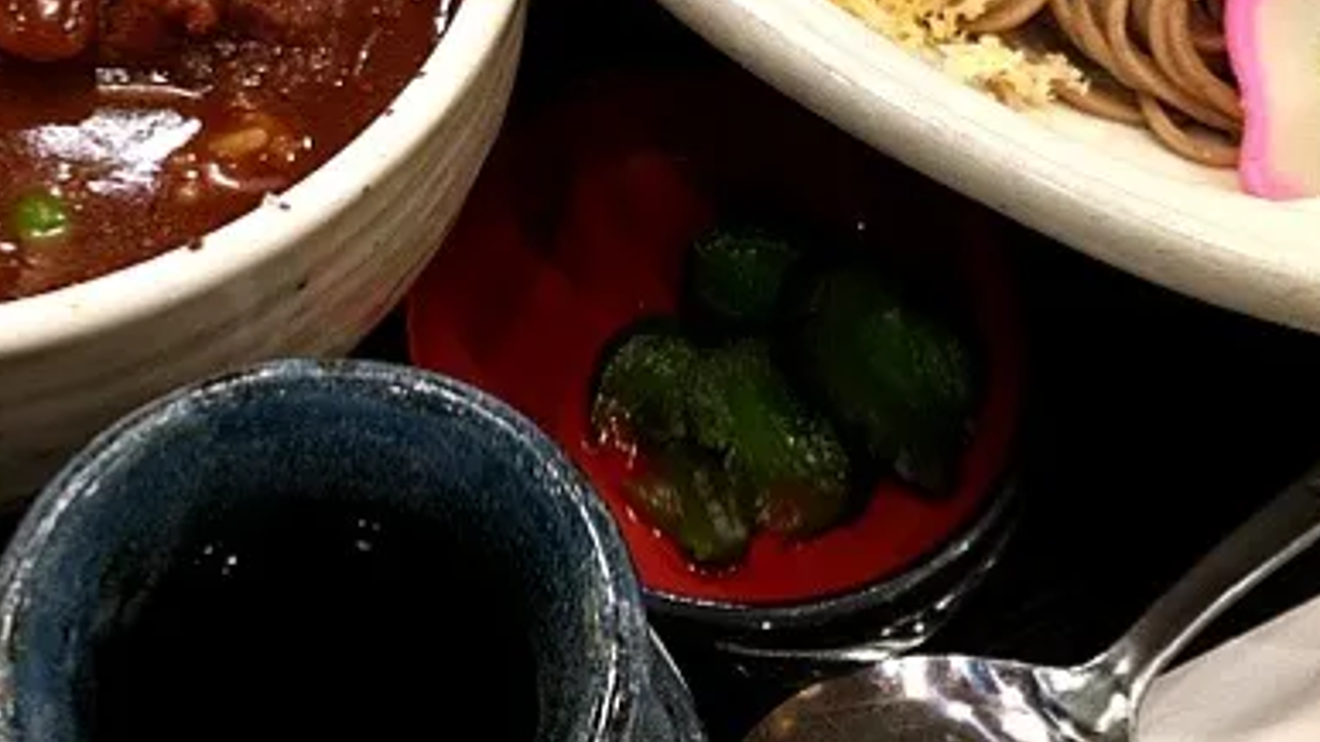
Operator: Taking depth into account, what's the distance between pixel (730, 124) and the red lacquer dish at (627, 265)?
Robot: 1.1 inches
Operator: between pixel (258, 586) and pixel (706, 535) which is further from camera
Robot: Pixel (706, 535)
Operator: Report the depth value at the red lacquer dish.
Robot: 16.7 inches
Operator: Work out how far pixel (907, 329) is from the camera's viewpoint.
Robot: 15.6 inches
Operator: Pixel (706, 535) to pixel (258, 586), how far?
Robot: 3.7 inches
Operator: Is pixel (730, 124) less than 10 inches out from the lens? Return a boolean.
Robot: False
